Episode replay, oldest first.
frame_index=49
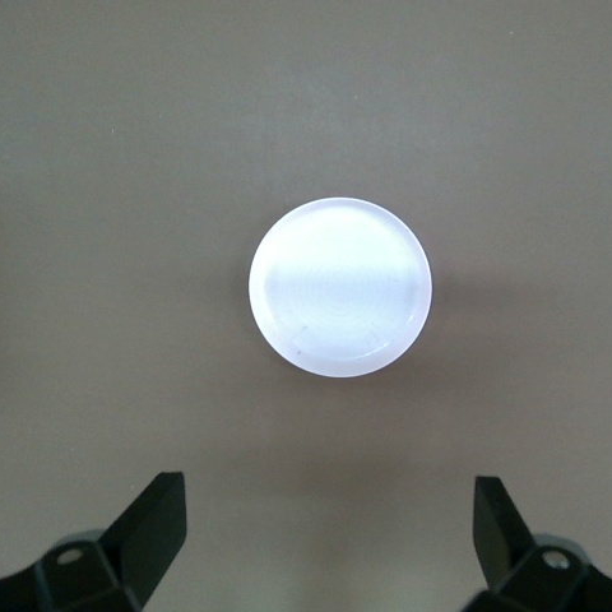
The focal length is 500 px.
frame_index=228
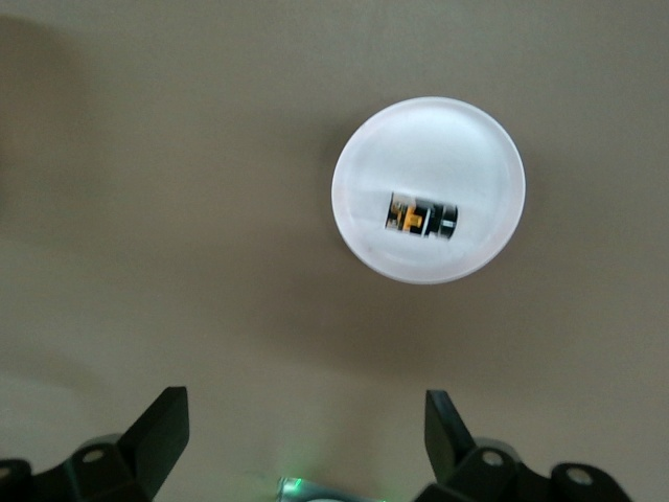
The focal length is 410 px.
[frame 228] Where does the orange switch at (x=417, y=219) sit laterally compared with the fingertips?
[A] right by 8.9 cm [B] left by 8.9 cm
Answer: A
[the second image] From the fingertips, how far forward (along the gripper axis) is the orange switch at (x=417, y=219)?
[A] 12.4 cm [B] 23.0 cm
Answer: B
